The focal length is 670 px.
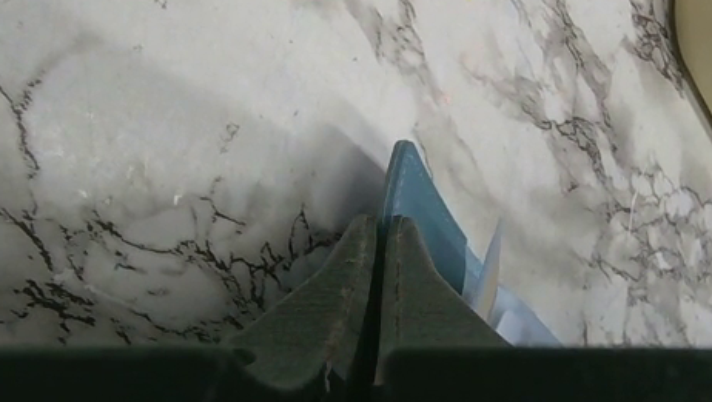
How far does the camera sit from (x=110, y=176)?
0.433 ft

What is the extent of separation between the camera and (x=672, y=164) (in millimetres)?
316

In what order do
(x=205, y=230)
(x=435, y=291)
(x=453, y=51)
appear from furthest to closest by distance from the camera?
(x=453, y=51) → (x=205, y=230) → (x=435, y=291)

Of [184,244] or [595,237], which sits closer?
[184,244]

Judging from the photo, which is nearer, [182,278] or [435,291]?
[435,291]

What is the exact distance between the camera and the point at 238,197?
0.152m

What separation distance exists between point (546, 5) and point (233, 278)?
5.75 inches

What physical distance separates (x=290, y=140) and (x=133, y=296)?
1.90 inches

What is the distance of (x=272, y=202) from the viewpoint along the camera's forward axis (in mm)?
158

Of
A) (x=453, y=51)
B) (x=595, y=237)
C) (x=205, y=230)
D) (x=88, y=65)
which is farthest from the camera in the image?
(x=595, y=237)

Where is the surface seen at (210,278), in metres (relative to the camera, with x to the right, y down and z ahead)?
(-0.031, 0.016, 0.150)

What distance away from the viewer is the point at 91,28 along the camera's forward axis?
4.94 inches

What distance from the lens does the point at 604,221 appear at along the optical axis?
0.272 meters

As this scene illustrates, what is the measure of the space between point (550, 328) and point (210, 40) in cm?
17.2

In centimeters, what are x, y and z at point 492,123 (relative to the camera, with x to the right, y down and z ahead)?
(4.4, -2.5, 21.2)

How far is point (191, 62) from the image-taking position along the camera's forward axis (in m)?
0.139

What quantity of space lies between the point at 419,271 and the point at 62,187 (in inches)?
2.66

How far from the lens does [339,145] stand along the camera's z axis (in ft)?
0.555

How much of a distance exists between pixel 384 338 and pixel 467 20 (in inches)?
5.40

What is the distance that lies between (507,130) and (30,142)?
145 millimetres

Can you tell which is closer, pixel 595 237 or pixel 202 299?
pixel 202 299

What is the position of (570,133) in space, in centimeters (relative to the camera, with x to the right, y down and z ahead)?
(8.2, -2.6, 24.6)

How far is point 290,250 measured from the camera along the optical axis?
163 mm
